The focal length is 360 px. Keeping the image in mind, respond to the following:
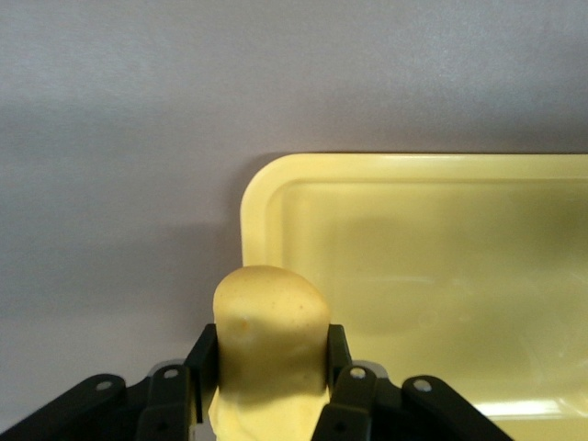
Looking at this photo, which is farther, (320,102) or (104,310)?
(104,310)

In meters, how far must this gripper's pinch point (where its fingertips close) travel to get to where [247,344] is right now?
0.031

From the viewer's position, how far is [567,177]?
0.733ft

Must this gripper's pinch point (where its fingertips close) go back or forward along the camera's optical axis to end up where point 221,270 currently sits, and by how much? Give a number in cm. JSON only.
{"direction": "forward", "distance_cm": 9.3}

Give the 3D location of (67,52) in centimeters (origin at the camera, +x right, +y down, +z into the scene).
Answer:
(-13.6, -10.2, 20.9)

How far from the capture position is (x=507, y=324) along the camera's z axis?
0.889ft

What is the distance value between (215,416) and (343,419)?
0.085 metres

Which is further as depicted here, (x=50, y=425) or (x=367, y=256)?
(x=367, y=256)

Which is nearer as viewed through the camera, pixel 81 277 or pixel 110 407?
pixel 110 407

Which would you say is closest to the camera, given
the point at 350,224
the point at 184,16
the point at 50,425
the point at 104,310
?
the point at 50,425

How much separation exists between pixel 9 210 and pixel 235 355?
21.0 centimetres

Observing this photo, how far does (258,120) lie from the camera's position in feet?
0.730

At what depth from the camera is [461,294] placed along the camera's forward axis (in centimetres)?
26.2

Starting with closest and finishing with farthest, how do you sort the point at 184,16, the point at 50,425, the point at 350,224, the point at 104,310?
the point at 50,425 → the point at 184,16 → the point at 350,224 → the point at 104,310

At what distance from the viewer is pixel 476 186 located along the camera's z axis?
236 mm

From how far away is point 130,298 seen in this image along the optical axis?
0.870 feet

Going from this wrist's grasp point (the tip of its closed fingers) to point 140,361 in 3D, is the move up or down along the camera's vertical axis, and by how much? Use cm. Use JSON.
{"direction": "down", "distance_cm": 4.8}

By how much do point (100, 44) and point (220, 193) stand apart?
11.1 cm

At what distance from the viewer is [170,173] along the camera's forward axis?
0.233 metres

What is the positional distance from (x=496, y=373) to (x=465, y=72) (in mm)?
233

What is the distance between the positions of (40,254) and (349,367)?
0.243m

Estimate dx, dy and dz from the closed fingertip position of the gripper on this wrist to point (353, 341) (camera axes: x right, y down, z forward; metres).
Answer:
(0.054, 0.029, 0.112)

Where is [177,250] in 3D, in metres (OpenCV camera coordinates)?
(-0.084, 0.018, 0.252)

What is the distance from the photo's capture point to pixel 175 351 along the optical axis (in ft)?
0.923

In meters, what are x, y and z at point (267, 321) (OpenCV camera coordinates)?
(-0.011, 0.038, 0.138)

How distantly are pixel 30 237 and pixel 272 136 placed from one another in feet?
0.609

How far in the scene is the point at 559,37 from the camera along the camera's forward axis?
8.19 inches
